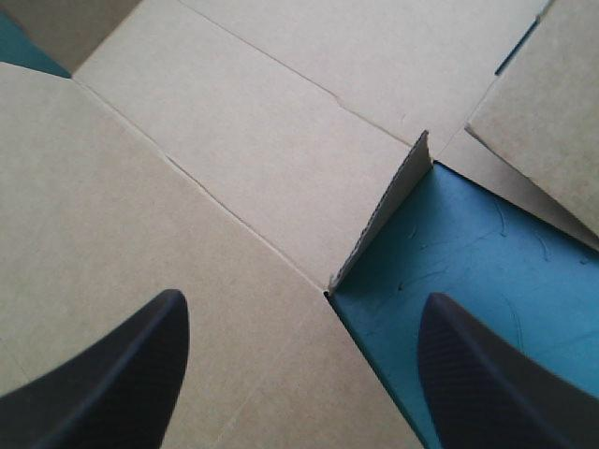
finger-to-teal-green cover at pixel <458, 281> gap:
152 mm
